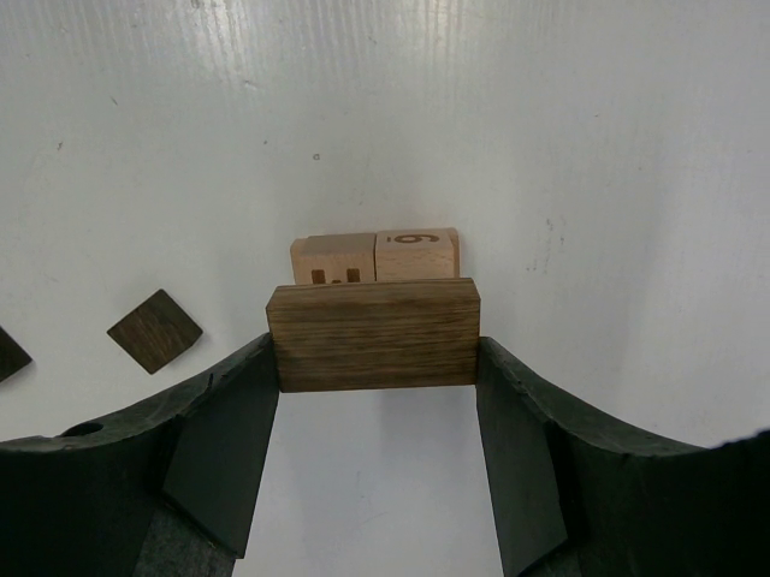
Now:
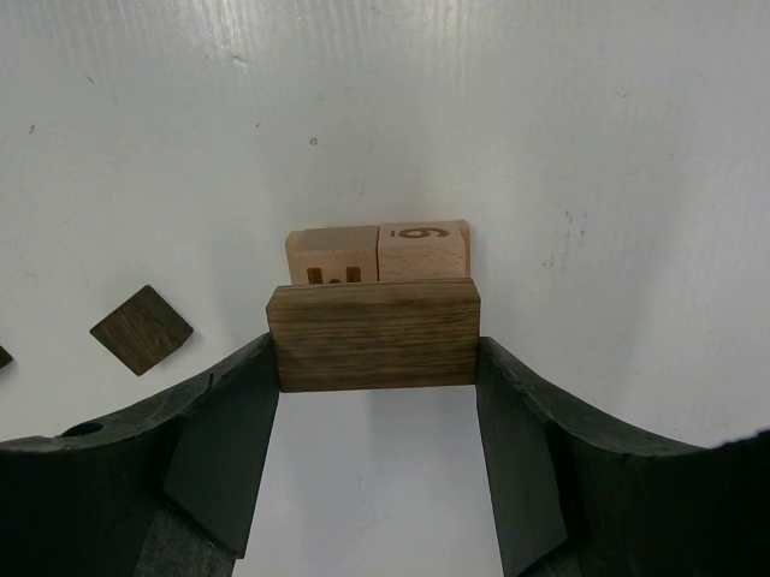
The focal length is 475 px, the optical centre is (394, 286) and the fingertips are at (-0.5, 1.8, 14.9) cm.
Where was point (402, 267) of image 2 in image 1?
[397, 269]
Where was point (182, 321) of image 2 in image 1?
[192, 323]
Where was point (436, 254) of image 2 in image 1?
[427, 257]
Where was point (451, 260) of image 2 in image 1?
[441, 262]
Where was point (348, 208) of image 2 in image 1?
[347, 217]
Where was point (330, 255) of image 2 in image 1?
[332, 258]
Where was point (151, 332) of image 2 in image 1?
[164, 332]
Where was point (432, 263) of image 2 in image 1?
[424, 265]
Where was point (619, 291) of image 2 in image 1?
[598, 294]
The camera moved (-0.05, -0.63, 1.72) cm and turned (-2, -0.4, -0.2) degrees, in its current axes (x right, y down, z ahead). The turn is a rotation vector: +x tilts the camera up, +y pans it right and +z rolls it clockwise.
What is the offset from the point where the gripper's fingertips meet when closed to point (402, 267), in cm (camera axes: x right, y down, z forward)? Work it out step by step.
Match in image 1: (397, 269)
Lens distortion: small
With the camera's turn undone = (397, 269) rotated by (2, 0.4, 0.2) degrees = (400, 252)
Disparity in y = 252 - 267 = -15 px
Pixels from centre = 252 - 286 = -34 px
Depth = (focal length * move down - pixels from centre * move ahead) / disparity = (475 * (-0.63) - (-34) * 1.72) / (-15) = (-299.25 - (-58.48)) / (-15) = -240.77 / (-15) = 16.1 cm
Right of the camera = (x - centre x) * depth / focal length = (402 - 394) * 16.1 / 475 = 0.3 cm
Down from the camera = (y - centre y) * depth / focal length = (267 - 286) * 16.1 / 475 = -0.6 cm
Offset = (right, down, depth) - fingertips = (0.3, -0.6, 16.1) - (-0.5, 1.8, 14.9) = (0.8, -2.4, 1.2) cm
Would the fingertips close on that exact spot? no
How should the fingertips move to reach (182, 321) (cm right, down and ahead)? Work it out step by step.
Match in image 1: (192, 323)
Lens distortion: small
With the camera's turn undone = (192, 323) rotated by (2, 0.4, 0.2) degrees = (196, 306)
Disparity in y = 306 - 321 = -15 px
Pixels from centre = 306 - 286 = 20 px
Depth = (focal length * move down - pixels from centre * move ahead) / disparity = (475 * (-0.63) - 20 * 1.72) / (-15) = (-299.25 - 34.4) / (-15) = -333.65 / (-15) = 22.2 cm
Right of the camera = (x - centre x) * depth / focal length = (182 - 394) * 22.2 / 475 = -9.9 cm
Down from the camera = (y - centre y) * depth / focal length = (321 - 286) * 22.2 / 475 = 1.6 cm
Offset = (right, down, depth) - fingertips = (-9.9, 1.6, 22.2) - (-0.5, 1.8, 14.9) = (-9.4, -0.2, 7.3) cm
Would the fingertips close on that exact spot? no
